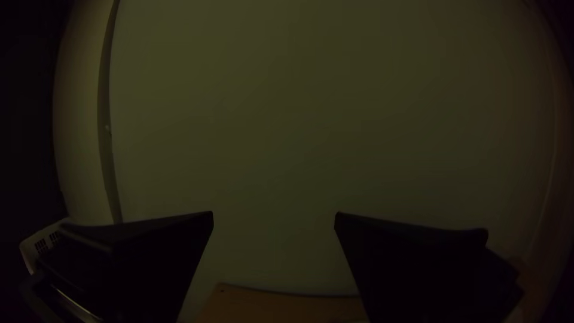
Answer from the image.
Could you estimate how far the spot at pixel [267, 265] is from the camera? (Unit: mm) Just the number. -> 473
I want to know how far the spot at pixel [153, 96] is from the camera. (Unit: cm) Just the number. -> 43.6
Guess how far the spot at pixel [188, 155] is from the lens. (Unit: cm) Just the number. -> 44.9
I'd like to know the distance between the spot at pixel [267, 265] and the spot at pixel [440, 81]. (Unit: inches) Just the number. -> 24.2
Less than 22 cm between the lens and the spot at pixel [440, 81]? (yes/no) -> no
